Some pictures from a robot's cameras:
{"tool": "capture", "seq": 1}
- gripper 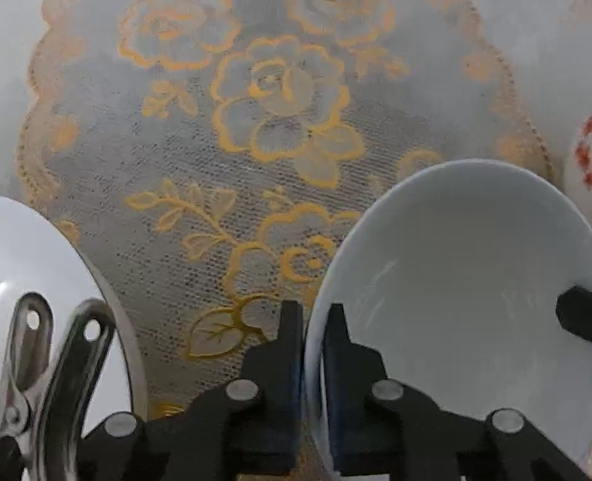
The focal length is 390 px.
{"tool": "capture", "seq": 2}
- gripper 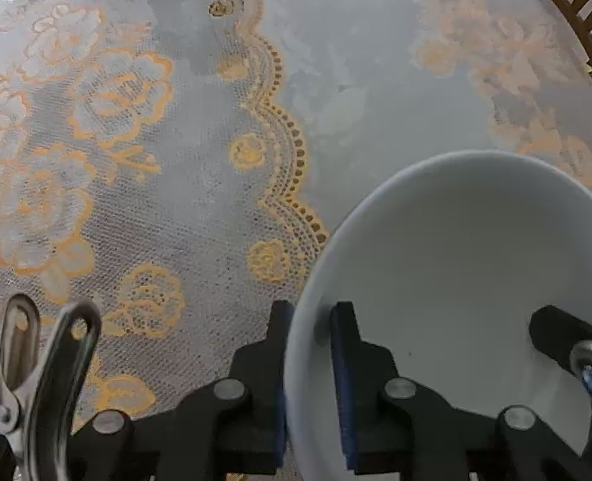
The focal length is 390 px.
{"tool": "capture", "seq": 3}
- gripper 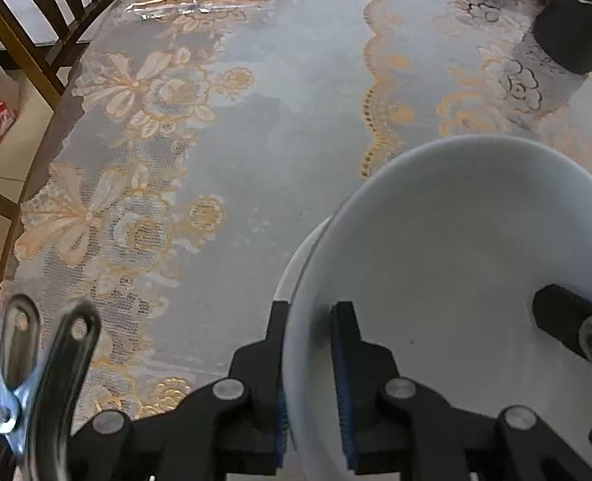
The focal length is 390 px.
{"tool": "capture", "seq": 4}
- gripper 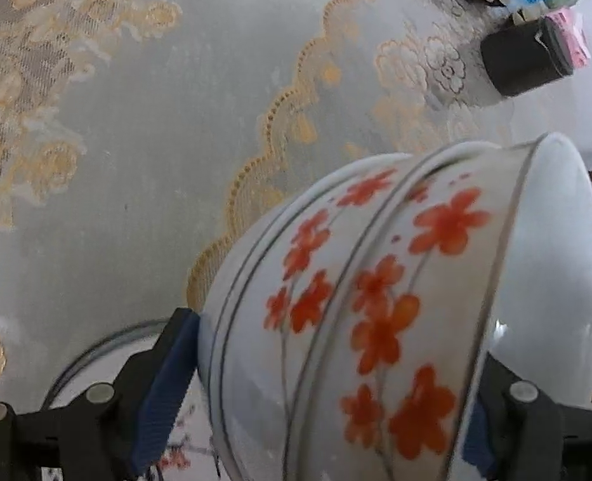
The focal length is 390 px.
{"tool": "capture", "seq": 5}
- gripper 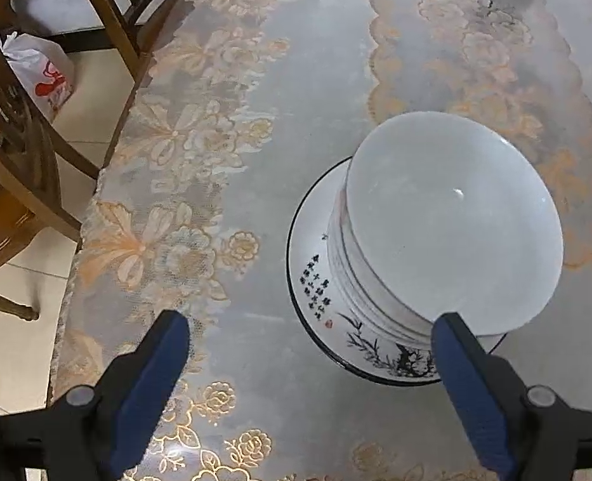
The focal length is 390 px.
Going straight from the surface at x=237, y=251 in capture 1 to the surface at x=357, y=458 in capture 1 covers 12 cm.
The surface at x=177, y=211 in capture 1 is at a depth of 17 cm.
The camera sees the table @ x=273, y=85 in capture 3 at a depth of 29 cm.
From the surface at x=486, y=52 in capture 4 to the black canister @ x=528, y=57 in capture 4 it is 6 cm.
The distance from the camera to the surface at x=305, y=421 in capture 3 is 9 cm.
